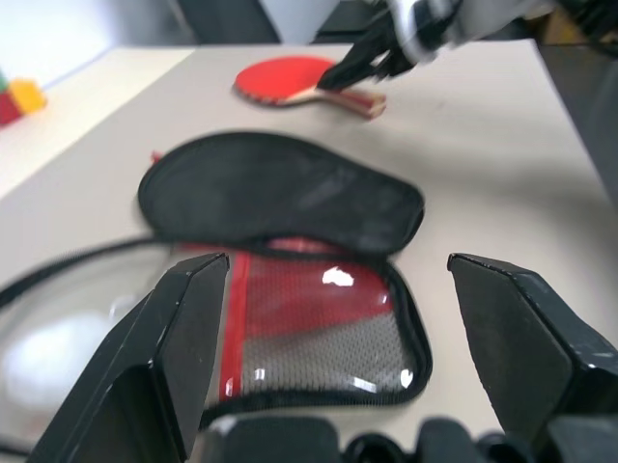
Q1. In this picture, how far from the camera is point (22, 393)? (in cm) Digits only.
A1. 20.5

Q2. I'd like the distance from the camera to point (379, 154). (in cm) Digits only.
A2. 38.9

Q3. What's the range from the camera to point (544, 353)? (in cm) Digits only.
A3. 6.5

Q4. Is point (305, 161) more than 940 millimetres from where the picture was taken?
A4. No

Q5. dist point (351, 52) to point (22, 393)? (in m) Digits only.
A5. 0.367

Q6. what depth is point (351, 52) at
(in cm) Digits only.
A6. 36.6

